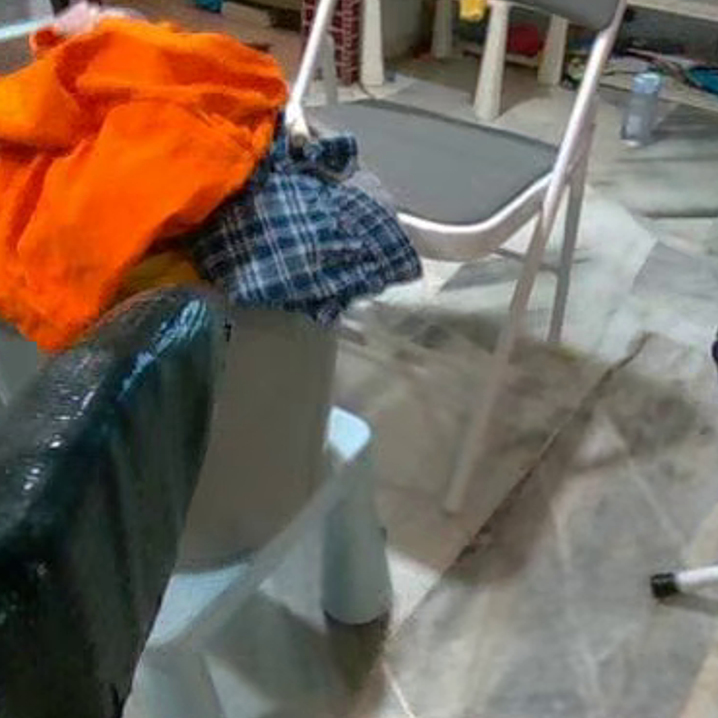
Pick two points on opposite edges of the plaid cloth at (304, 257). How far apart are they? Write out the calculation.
True size ≈ 10.6 cm
Opposite edges: (256, 169), (337, 317)
Apparent size = √((337 − 256)² + (317 − 169)²) = 169 px
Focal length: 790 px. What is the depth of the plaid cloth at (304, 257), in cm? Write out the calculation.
Distance = focal length × true size / apparent size = 790 × 10.6 / 169 = 49.6 cm
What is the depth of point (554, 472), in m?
1.169
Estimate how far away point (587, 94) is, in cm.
100.7
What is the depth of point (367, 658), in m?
0.921
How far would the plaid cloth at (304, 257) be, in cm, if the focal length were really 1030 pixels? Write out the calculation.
Distance = focal length × true size / apparent size = 1030 × 10.6 / 169 = 64.6 cm
